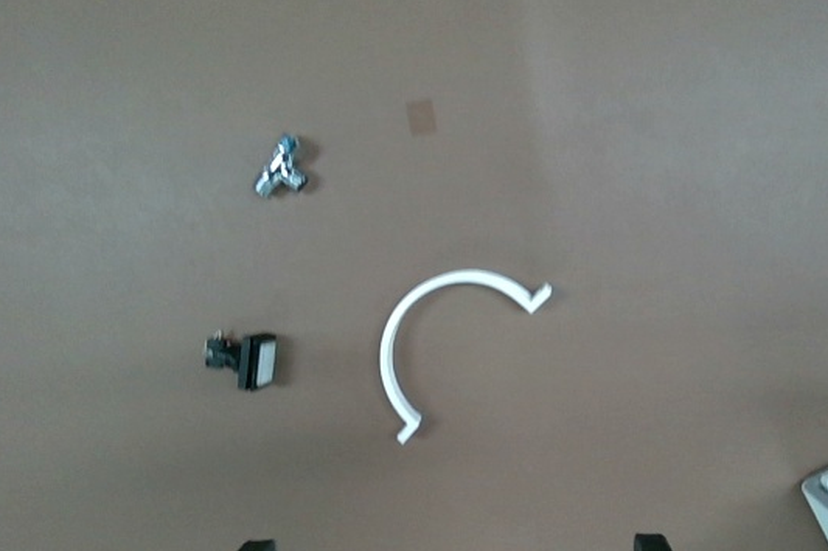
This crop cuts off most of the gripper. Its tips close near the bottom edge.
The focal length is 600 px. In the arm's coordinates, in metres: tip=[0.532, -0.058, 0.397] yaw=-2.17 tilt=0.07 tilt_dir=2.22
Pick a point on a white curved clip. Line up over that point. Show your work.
White curved clip: pixel (504, 284)
Going straight down, the gripper lands at: (496, 320)
Offset right in the picture ≈ 0.008 m
Offset up in the picture ≈ 0.034 m
Picture right, in the arm's axes = (cos(yaw), sin(yaw)) = (cos(-2.17), sin(-2.17)) = (-0.564, -0.826)
Picture up, in the arm's axes = (-sin(yaw), cos(yaw)) = (0.826, -0.564)
Move = offset right * picture right + offset up * picture up = 0.008 * (-0.564, -0.826) + 0.034 * (0.826, -0.564) = (0.024, -0.026) m
Target = tip + move = (0.532, -0.058) + (0.024, -0.026) = (0.556, -0.084) m
Distance to move = sqrt(0.024^2 + (-0.026)^2) = 0.035 m
Lined up to begin with (within 0.02 m)? 0.035 >= 0.02, so no
